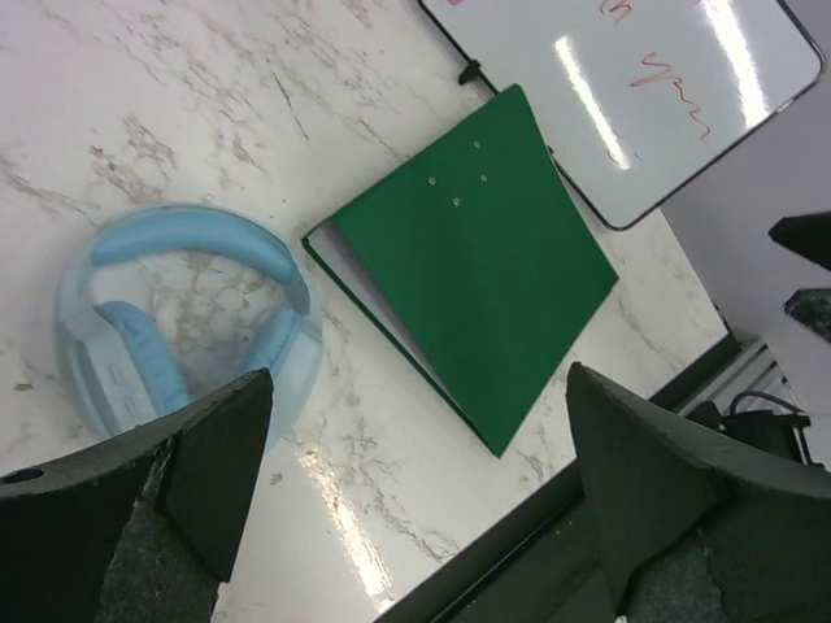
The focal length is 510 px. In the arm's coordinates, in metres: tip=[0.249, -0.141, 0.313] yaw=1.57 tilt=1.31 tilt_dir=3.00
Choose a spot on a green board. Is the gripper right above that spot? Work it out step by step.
Green board: at (471, 239)
Spot straight below the gripper: (249, 471)
Offset right in the image ~ 0.182 m
Offset up in the image ~ 0.228 m
Image right, in the arm's axes = (cos(yaw), sin(yaw)) = (cos(1.57), sin(1.57)) = (0.001, 1.000)
Image up, in the arm's axes = (-sin(yaw), cos(yaw)) = (-1.000, 0.001)
Move = offset right * image right + offset up * image up = 0.182 * (0.001, 1.000) + 0.228 * (-1.000, 0.001) = (-0.228, 0.182) m
New position = tip + move = (0.249, -0.141) + (-0.228, 0.182) = (0.021, 0.041) m
Distance to move = sqrt((-0.228)**2 + 0.182**2) = 0.292 m
Lined up (within 0.02 m)? 0.292 >= 0.02, so no
